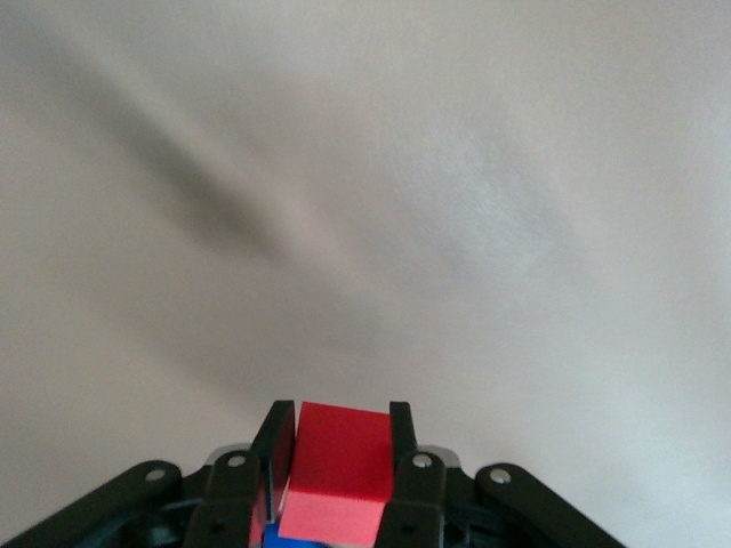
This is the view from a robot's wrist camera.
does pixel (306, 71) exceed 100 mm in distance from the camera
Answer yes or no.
yes

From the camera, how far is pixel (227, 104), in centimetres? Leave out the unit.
18.4

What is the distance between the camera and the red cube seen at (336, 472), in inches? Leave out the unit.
5.2

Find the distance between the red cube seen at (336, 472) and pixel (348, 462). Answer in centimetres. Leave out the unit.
0.5

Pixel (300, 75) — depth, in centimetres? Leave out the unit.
18.0

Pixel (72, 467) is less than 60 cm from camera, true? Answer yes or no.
yes

